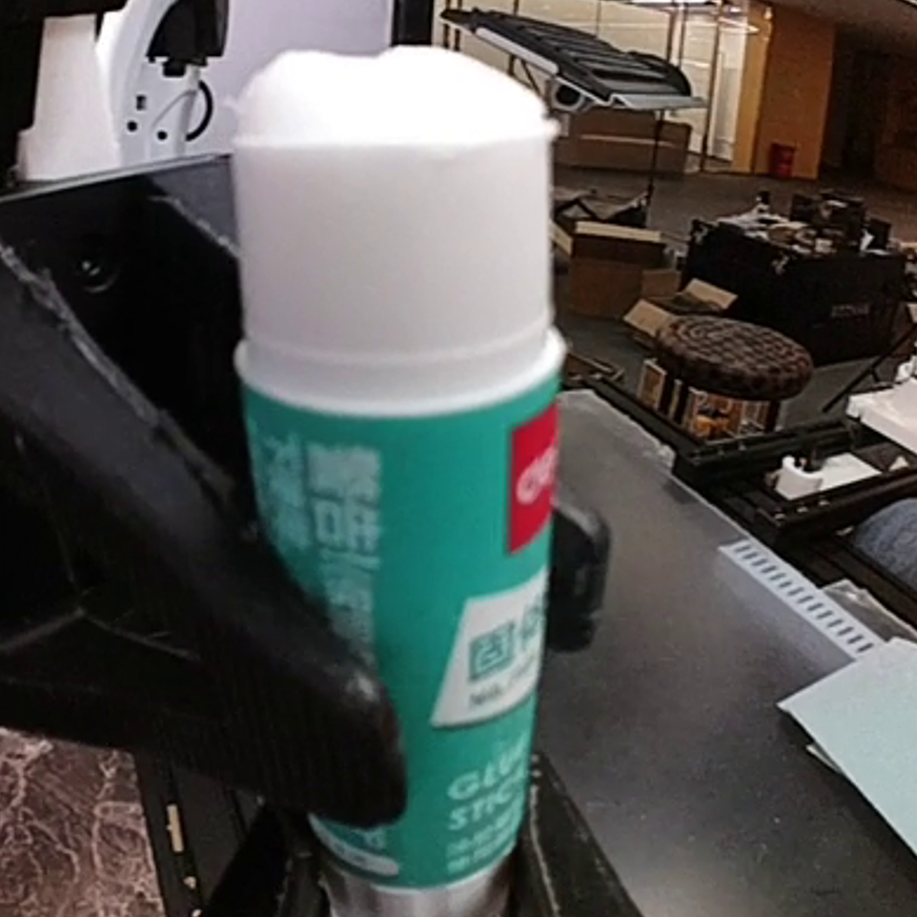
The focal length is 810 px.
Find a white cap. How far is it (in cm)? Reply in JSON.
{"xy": [394, 173], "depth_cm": 4.8}
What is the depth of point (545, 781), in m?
0.082
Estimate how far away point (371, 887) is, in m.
0.068
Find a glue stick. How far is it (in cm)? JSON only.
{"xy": [404, 350], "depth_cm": 5.0}
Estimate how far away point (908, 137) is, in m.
4.867
